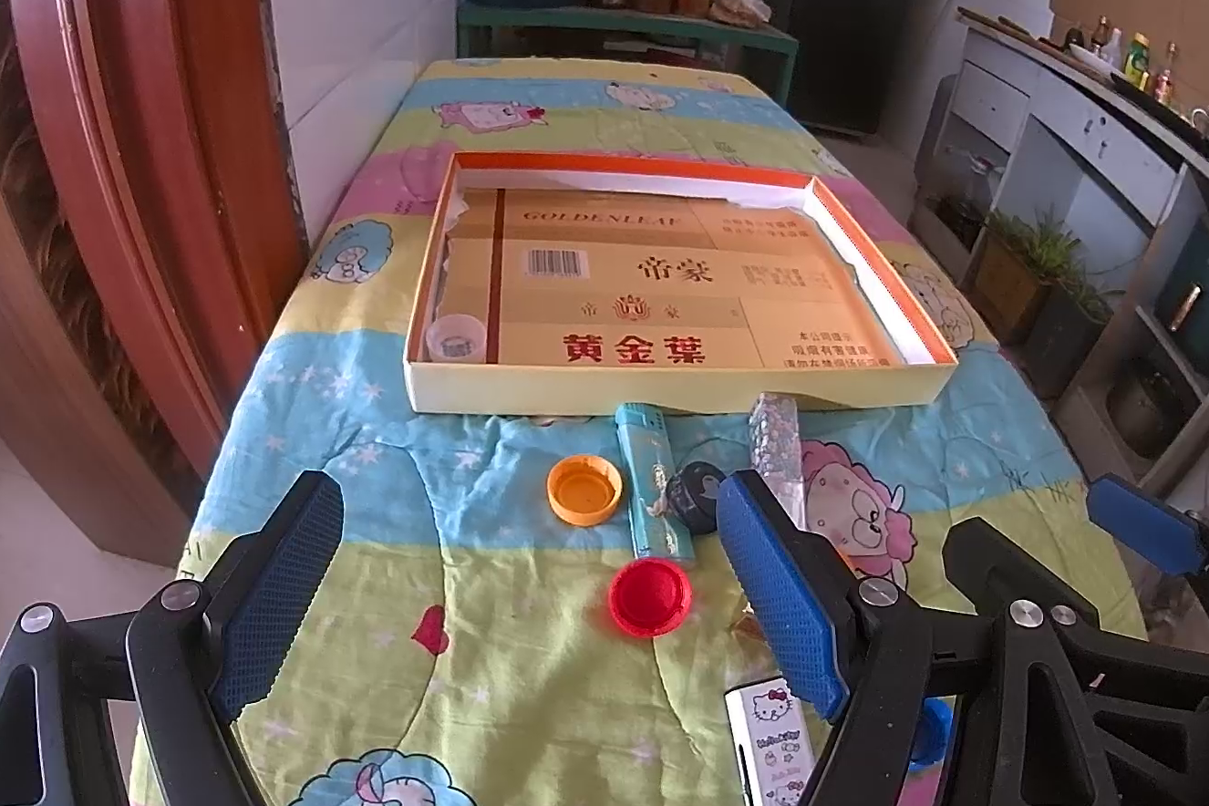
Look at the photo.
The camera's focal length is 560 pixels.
Prompt: Looking at the picture, what's the actual width of the orange cap near (582,484)?
Response: That'd be about 31 millimeters.

Prompt: Work out whether the shallow orange-rimmed box tray or the red cap near (647,595) is the more distant one.
Response: The shallow orange-rimmed box tray, I'd say.

Prompt: I'm wondering how far the red cap near (647,595) is from the orange cap near (582,484).
Response: Roughly 57 millimeters.

